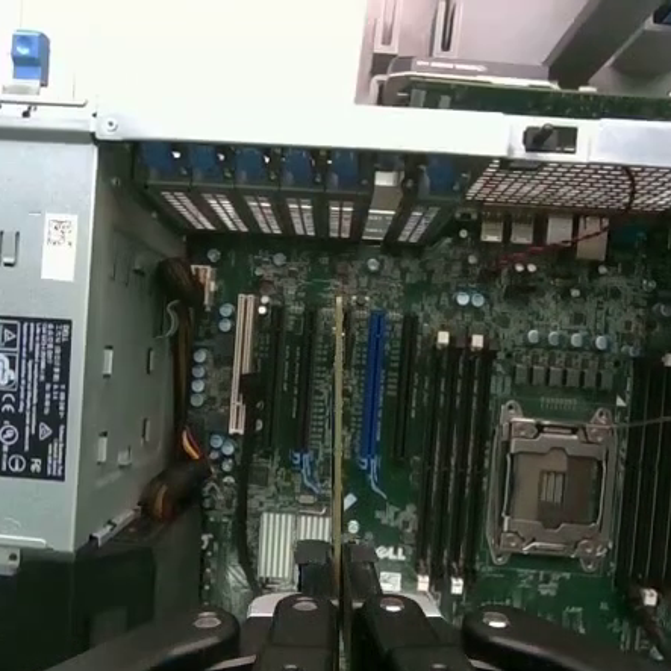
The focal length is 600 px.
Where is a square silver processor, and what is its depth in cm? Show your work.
Position in the image: (555, 468)
Endpoints: (547, 554), (558, 422)
Apparent size = √((558 − 547)² + (554 − 422)²) = 132 px
True size ≈ 8.3 cm
Depth = focal length × true size ÷ apparent size = 600 × 8.3 ÷ 132 = 37.7 cm
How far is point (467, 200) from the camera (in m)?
0.33
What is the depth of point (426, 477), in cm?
37.1
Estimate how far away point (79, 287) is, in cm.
23.4
